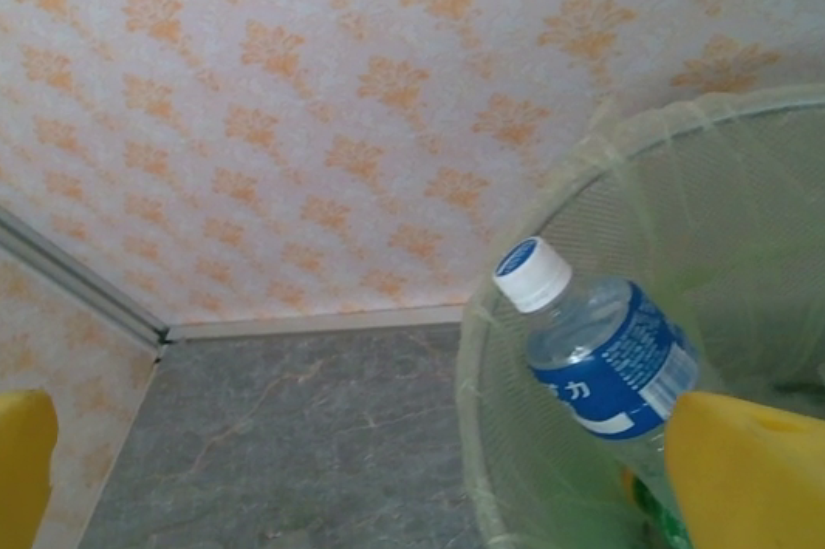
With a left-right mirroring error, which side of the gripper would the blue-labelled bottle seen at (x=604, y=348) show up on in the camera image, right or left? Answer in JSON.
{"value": "left"}

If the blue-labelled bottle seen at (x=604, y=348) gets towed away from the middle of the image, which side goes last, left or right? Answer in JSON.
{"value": "left"}

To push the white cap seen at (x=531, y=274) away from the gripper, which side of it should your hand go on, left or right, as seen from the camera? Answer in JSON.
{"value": "left"}

